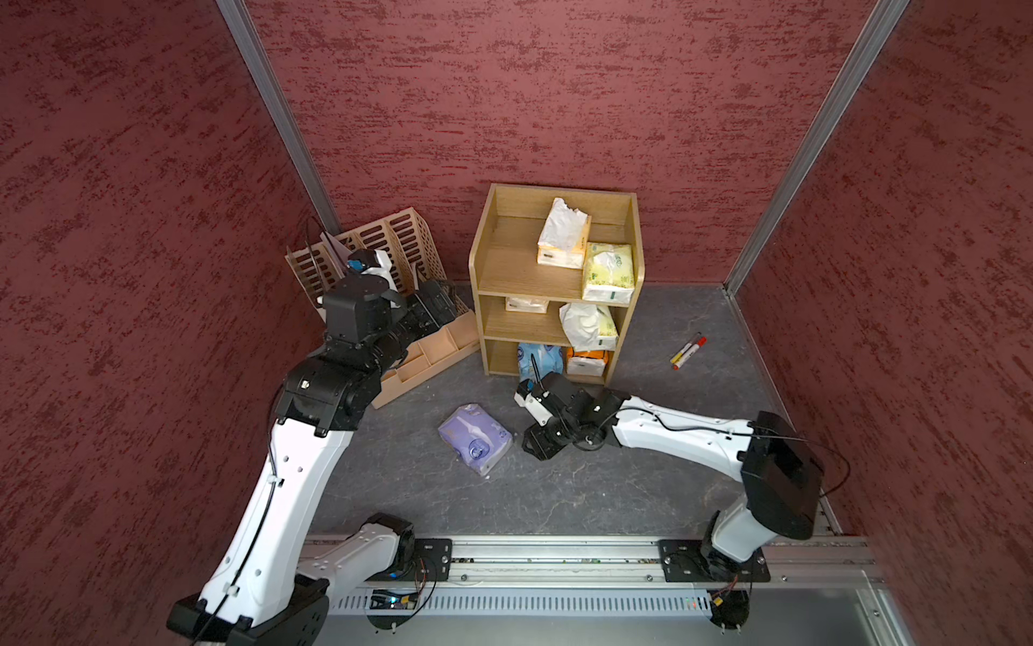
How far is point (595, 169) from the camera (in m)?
0.96
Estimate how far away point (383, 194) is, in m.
1.03
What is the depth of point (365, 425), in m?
0.94
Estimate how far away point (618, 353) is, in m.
0.88
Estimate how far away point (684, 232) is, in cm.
112.3
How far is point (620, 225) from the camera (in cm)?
90.7
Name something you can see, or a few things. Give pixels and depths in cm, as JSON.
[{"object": "small beige tissue box", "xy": [529, 305], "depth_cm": 90.7}]
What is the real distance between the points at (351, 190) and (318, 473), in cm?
83.5
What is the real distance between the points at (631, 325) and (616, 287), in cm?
11.7
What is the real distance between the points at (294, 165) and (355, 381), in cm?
77.0
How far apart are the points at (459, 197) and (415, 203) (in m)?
0.12
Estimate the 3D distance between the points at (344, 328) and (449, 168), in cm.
66.4
